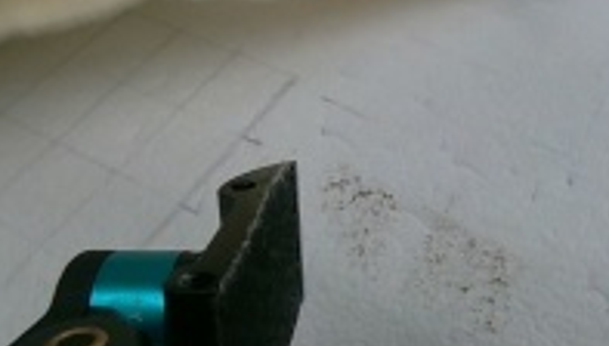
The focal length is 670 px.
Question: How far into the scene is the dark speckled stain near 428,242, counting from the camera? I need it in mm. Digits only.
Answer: 148

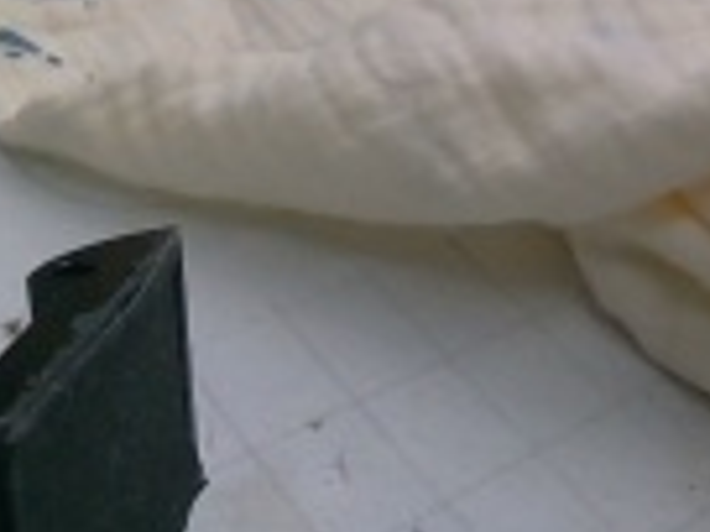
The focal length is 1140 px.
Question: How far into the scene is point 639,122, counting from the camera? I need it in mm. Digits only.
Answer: 182

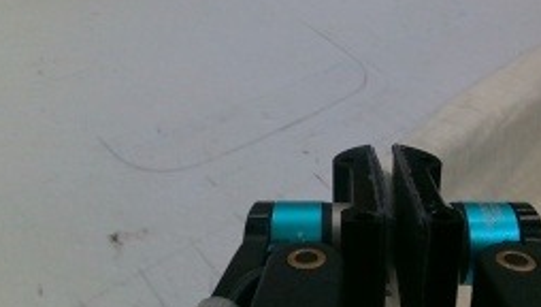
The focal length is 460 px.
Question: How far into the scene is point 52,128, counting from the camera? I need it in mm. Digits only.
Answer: 211

